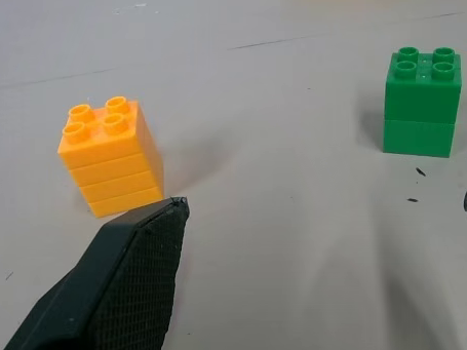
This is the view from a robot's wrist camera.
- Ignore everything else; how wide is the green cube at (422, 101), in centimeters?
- 3.0 centimeters
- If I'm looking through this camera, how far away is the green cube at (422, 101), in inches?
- 6.6 inches
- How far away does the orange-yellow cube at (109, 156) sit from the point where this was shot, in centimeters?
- 15.9 centimeters
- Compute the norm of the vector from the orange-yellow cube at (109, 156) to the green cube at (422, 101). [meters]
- 0.128 meters
